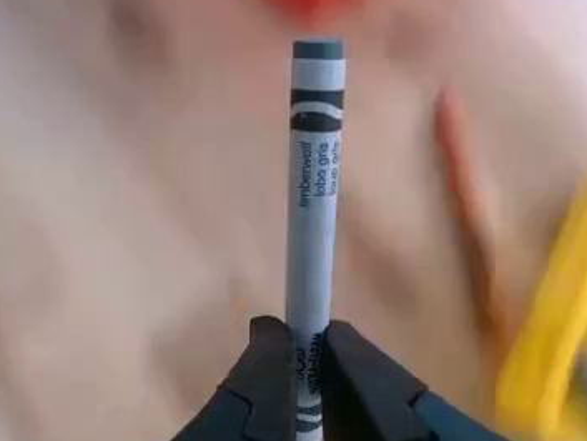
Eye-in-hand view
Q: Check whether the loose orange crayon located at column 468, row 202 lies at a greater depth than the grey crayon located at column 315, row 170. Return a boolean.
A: True
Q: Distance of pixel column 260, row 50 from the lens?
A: About 8 inches
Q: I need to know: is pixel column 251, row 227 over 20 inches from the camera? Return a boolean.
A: False
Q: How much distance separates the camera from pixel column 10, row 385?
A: About 6 inches
